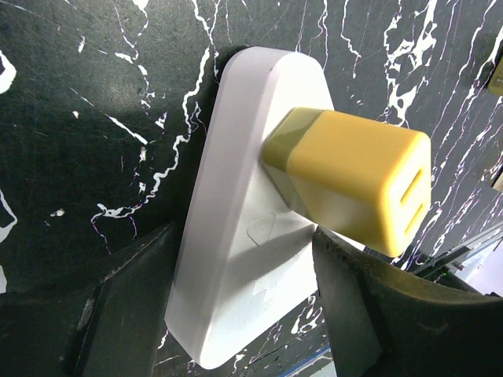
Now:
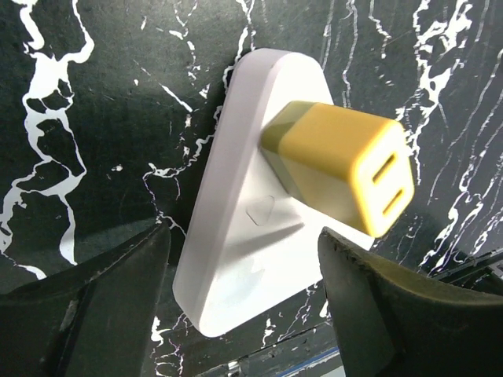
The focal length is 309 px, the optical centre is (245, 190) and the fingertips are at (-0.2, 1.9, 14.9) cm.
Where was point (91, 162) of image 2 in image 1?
[23, 210]
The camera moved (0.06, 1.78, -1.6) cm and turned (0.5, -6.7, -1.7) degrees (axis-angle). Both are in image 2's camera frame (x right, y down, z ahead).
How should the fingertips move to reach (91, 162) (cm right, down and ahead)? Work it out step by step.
In image 1: (23, 210)
Lens distortion: small
With the camera's turn undone = (23, 210) rotated by (-0.5, 6.7, 1.7) degrees = (73, 206)
Shift in y = 206 − 162 = 44 px
Pixels from centre = 206 − 190 = 16 px
Depth = (focal length × move down − pixels from centre × move ahead) ÷ shift = (309 × 1.78 − 16 × (-1.6)) ÷ 44 = (550.02 − (-25.6)) ÷ 44 = 575.62 ÷ 44 = 13.1 cm
Right of the camera = (x − centre x) × depth ÷ focal length = (91 − 245) × 13.1 ÷ 309 = -6.5 cm
Down from the camera = (y − centre y) × depth ÷ focal length = (162 − 190) × 13.1 ÷ 309 = -1.2 cm
Offset = (right, down, depth) − fingertips = (-6.5, -1.2, 13.1) − (-0.2, 1.9, 14.9) = (-6.3, -3.1, -1.8) cm
Between the fingers? no
